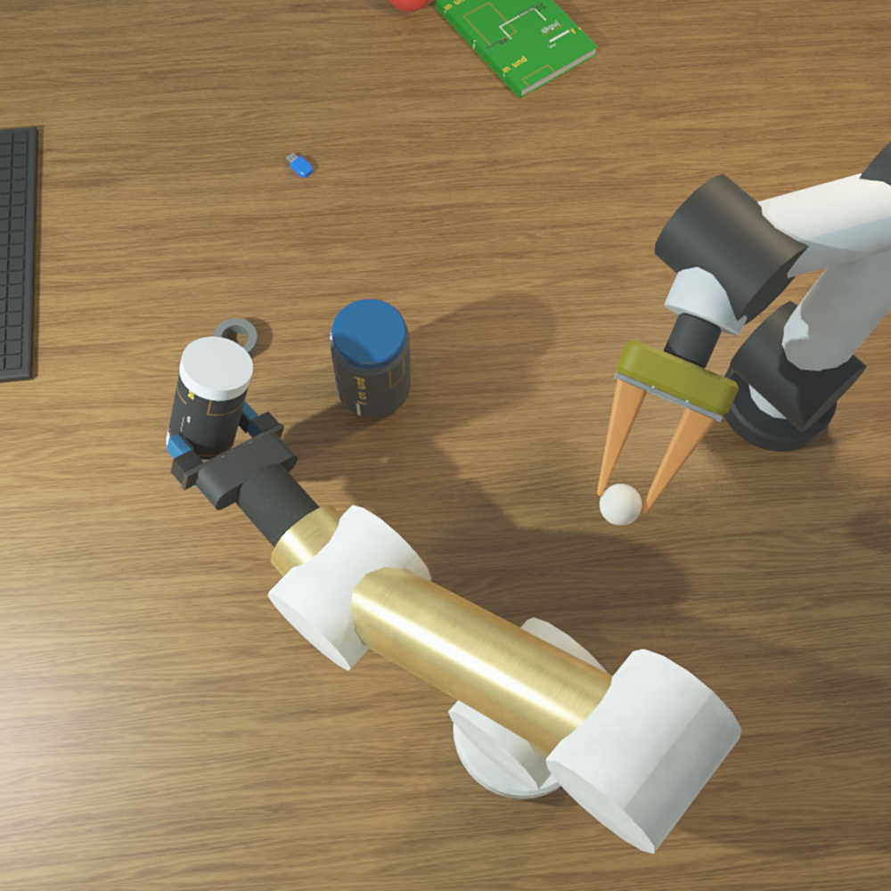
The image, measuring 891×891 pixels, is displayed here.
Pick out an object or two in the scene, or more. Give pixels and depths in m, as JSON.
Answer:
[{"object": "jar", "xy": [371, 357], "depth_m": 1.210}, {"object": "plug", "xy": [299, 165], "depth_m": 1.456}]

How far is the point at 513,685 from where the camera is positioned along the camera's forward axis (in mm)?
935

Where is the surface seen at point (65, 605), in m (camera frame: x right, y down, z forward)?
(-0.407, 0.171, 1.233)

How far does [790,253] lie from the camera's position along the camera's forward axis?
1.027 meters

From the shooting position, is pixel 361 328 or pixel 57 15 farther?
pixel 57 15

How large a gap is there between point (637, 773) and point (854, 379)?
58.5 centimetres

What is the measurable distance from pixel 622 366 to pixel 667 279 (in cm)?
37.6

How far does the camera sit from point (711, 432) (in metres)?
1.329

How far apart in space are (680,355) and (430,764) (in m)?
0.482

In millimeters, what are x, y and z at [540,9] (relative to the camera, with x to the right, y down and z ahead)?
(128, -590, 1560)

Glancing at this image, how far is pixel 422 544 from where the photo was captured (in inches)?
49.91

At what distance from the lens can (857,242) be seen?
1.043 metres

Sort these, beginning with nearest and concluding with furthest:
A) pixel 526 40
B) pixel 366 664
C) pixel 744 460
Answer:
pixel 366 664, pixel 744 460, pixel 526 40

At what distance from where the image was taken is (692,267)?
1.064 m

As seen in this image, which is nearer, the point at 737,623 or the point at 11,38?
the point at 737,623

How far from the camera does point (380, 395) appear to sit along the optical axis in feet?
4.174

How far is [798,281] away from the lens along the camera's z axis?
1.413 m

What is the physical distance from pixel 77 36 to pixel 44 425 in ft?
1.881
